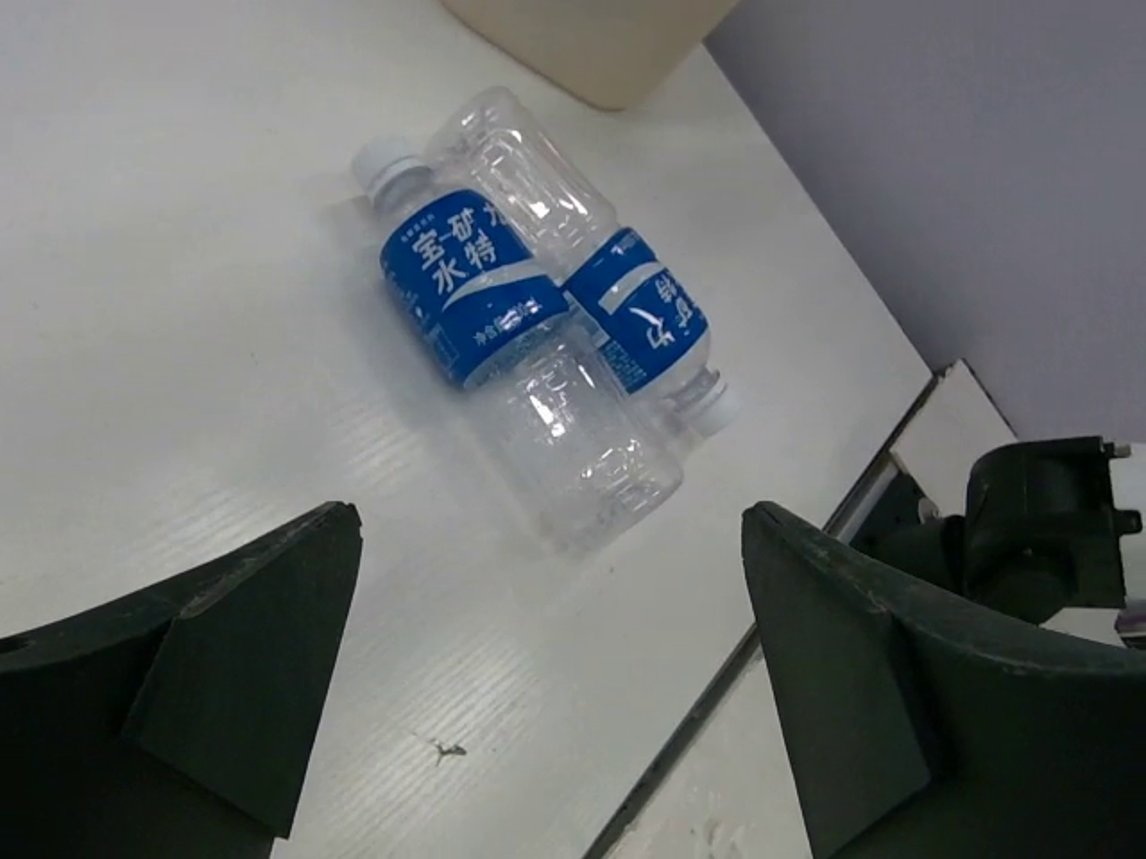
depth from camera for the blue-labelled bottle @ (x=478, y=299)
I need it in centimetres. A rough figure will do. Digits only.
29
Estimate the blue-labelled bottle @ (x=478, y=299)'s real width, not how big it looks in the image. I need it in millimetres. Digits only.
56
